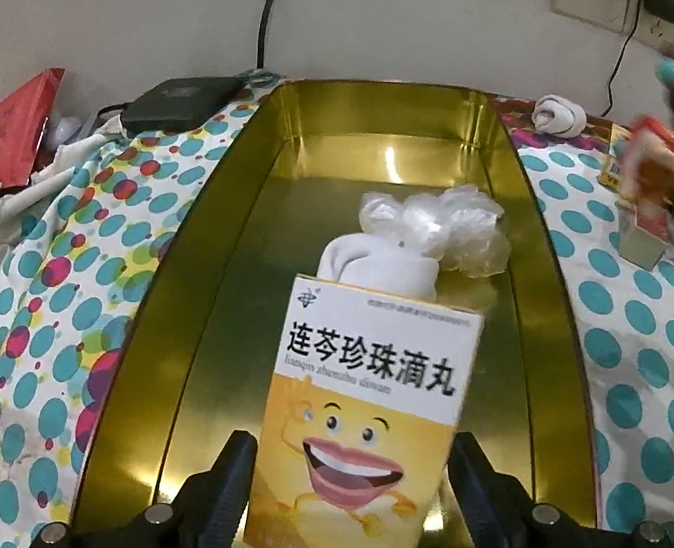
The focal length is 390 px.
**Question:** Give a pixel on a gold tin, and its distance along the optical axis in cm.
**Answer:** (x=565, y=303), 11.8 centimetres

**Question:** Which of these two is further from the camera: pixel (x=162, y=267), pixel (x=283, y=428)? Answer in a sentence.
**Answer:** Between pixel (x=162, y=267) and pixel (x=283, y=428), the more distant from the lens is pixel (x=162, y=267).

**Question:** From this vantage point, how far off is pixel (x=63, y=163)? Answer in a sentence.
**Answer:** Pixel (x=63, y=163) has a depth from the camera of 29.8 centimetres.

